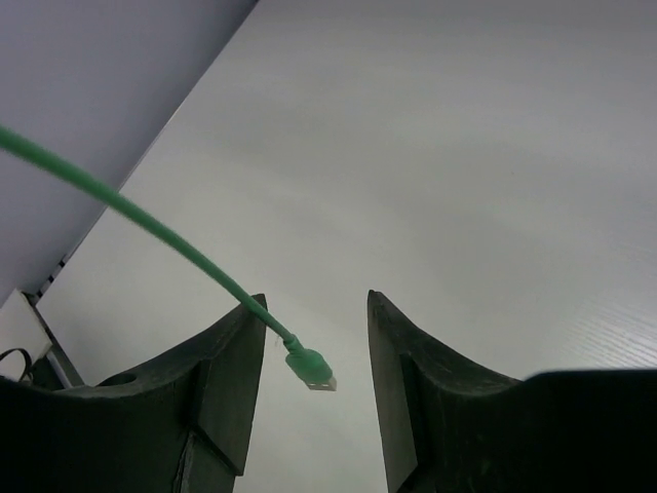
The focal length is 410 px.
### Give the depth of the spot at pixel 627,349 relative to the camera. I need it in millimetres. No need to be exact. Leave out the unit.
260

### Estimate the distance that separates the spot at pixel 288,57 and the spot at pixel 627,349. I need it in millimetres. No need to be exact. Leave out the unit.
542

### Estimate the camera's range to the spot at pixel 288,57. I need it in millimetres. No need to be exact. Leave out the unit.
590

